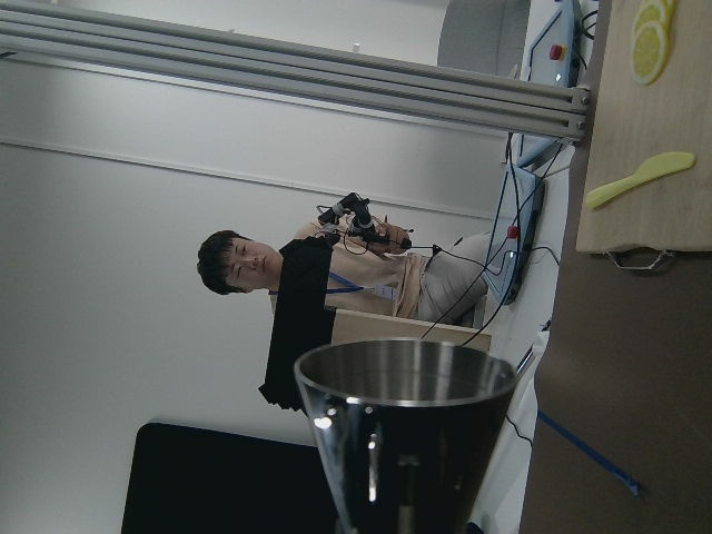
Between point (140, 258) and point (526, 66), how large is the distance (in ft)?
6.692

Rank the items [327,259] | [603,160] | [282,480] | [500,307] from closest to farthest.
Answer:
1. [603,160]
2. [500,307]
3. [327,259]
4. [282,480]

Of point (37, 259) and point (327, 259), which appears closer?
point (327, 259)

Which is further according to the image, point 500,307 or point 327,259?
point 327,259

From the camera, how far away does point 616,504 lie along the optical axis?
1.580ft

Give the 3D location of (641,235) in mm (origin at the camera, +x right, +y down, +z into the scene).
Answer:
(263, -32, 477)

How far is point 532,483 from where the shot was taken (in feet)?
2.220

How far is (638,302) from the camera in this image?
19.56 inches

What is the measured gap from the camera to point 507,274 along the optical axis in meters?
1.147

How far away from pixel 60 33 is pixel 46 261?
2.249m

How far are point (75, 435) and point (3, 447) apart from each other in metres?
0.368

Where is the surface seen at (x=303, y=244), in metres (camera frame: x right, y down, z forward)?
(-0.134, -0.064, 1.295)

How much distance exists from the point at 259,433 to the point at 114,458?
729 mm

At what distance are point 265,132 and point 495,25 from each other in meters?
1.180

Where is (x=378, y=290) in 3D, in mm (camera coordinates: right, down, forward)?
(77, 73, 1799)

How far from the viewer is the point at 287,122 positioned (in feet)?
8.556

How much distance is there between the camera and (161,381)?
2.551 meters

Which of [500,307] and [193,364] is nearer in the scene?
[500,307]

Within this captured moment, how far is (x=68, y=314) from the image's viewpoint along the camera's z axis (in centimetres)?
255.8

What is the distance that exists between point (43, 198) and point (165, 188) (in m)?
0.602

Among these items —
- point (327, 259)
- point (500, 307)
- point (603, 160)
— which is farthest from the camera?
point (327, 259)

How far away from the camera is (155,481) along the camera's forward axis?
2.500 m

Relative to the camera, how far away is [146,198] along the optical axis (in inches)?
101.48
